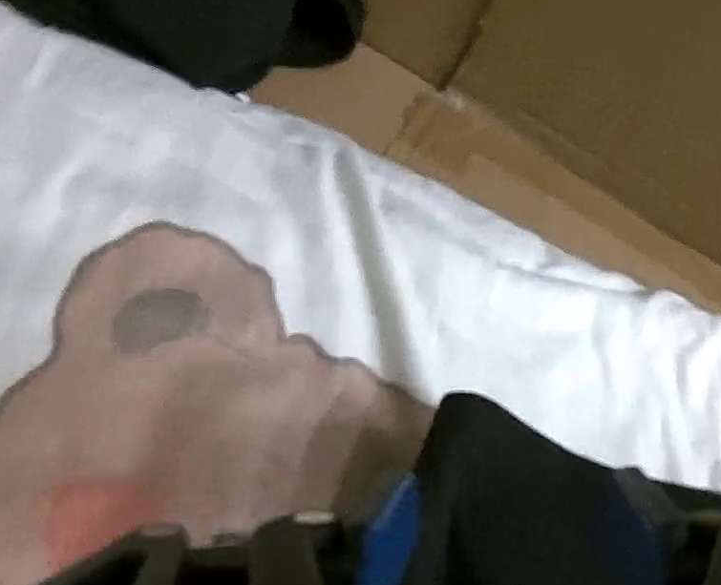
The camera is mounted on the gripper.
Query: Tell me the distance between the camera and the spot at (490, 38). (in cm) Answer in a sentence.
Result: Along the camera's viewing axis, the spot at (490, 38) is 37.1 cm out.
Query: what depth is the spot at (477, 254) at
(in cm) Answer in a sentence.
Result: The spot at (477, 254) lies at roughly 29.5 cm from the camera.
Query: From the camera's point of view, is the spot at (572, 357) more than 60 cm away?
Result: nope
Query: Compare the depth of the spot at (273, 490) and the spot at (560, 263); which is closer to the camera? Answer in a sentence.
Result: Checking the spot at (273, 490) against the spot at (560, 263), the one with less depth is the spot at (273, 490).
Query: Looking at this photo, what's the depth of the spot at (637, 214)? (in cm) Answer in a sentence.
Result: The camera sees the spot at (637, 214) at a depth of 40.2 cm.
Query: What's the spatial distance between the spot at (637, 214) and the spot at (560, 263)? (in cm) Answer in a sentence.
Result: The spot at (560, 263) lies at a distance from the spot at (637, 214) of about 11.6 cm.
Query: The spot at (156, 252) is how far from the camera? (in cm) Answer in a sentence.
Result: Relative to the camera, the spot at (156, 252) sits at a depth of 24.1 cm.
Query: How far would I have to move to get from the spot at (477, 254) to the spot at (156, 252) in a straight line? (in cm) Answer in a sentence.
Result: The distance from the spot at (477, 254) to the spot at (156, 252) is 13.2 cm.
